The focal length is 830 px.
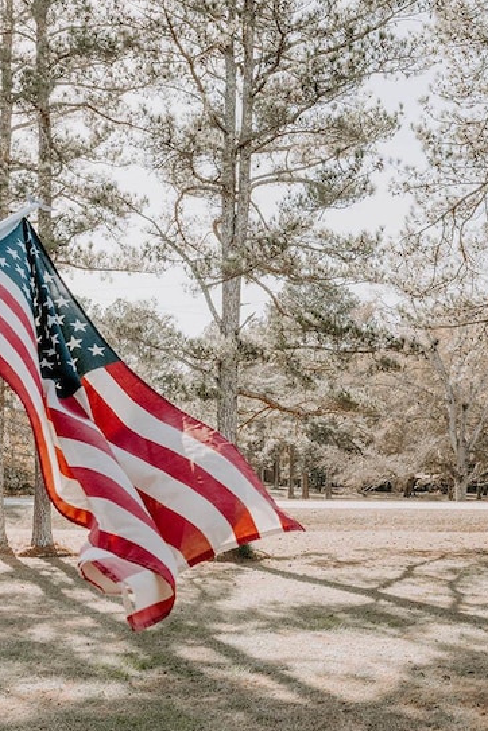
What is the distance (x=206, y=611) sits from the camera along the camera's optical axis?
27.9ft

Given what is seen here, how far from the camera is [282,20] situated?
10.4 m

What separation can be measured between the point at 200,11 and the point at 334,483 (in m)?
24.7

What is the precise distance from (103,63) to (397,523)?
1023 cm

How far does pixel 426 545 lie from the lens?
13.4 metres

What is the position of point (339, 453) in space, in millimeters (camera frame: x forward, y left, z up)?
(24081, -2778, -2568)

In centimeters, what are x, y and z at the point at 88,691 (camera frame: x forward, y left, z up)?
(591, 114, -237)

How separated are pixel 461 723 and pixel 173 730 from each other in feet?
6.08

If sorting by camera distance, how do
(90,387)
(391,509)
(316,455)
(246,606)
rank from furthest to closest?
1. (316,455)
2. (391,509)
3. (246,606)
4. (90,387)

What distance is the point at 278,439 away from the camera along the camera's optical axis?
1512cm

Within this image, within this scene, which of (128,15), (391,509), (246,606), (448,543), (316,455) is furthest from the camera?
(316,455)

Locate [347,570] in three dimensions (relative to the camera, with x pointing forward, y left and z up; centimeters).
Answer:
(1114, -141, -281)

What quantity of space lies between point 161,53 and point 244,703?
8031 millimetres

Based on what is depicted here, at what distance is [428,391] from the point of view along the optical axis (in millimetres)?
26539

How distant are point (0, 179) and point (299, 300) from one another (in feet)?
13.3

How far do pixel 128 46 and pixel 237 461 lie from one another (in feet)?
27.1

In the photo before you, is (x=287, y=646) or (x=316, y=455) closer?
(x=287, y=646)

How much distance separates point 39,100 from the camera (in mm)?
10415

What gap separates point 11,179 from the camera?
10.8 m

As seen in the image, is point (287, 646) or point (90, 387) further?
point (287, 646)

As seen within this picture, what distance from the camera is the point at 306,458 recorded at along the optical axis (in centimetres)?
2555

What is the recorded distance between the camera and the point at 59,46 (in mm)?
10120

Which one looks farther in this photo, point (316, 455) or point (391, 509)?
point (316, 455)
